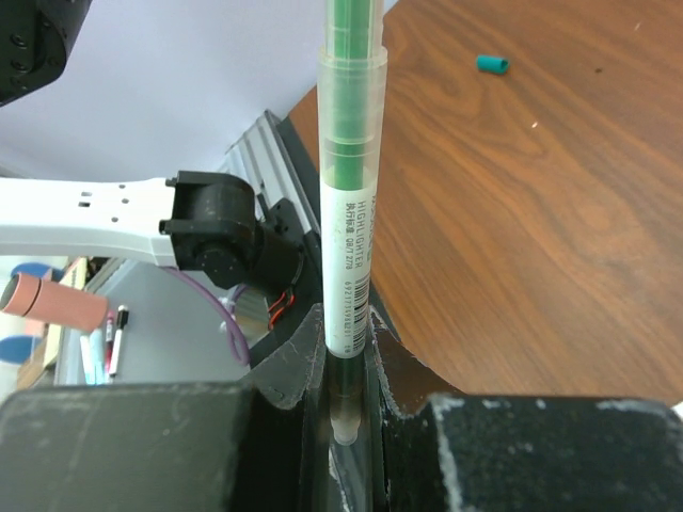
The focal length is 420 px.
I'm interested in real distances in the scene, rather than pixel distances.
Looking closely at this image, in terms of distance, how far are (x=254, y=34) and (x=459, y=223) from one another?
0.393 metres

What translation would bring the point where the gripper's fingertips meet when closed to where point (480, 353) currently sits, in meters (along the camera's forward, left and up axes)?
(0.160, -0.098, -0.049)

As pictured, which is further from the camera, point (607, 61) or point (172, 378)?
point (172, 378)

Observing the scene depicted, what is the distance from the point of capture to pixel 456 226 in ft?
1.188

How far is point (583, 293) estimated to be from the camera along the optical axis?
0.281m

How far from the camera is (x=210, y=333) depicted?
1.674ft

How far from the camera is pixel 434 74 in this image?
44.7 cm

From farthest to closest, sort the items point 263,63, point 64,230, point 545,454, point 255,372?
point 263,63 → point 64,230 → point 255,372 → point 545,454

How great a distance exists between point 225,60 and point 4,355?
2.129m

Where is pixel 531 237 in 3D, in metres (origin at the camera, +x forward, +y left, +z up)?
(0.317, -0.138, 0.019)

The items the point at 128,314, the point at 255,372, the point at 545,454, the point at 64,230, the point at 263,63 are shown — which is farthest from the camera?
the point at 128,314

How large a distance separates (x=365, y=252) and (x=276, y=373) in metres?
0.030

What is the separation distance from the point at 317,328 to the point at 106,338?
65.9cm

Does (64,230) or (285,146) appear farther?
(285,146)

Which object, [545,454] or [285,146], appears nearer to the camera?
[545,454]

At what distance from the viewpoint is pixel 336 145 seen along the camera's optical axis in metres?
0.067

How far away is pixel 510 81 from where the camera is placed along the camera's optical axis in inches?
15.03

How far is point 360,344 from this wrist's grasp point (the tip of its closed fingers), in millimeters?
47

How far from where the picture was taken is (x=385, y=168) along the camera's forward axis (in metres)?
0.440

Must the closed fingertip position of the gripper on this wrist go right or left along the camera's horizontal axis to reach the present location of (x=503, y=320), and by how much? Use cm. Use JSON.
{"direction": "right", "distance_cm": 11.4}

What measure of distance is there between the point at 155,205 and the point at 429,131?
0.266m

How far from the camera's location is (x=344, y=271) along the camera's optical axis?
8.6 centimetres

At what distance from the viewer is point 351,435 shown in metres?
0.118

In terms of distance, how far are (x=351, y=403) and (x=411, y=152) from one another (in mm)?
354

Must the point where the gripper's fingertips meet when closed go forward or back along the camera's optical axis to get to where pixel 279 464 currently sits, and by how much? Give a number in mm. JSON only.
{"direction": "back", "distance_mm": 96}

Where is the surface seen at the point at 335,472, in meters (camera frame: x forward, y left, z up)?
(0.339, 0.012, -0.170)

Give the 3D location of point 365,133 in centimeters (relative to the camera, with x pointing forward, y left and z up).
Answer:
(6.6, -0.2, 2.0)
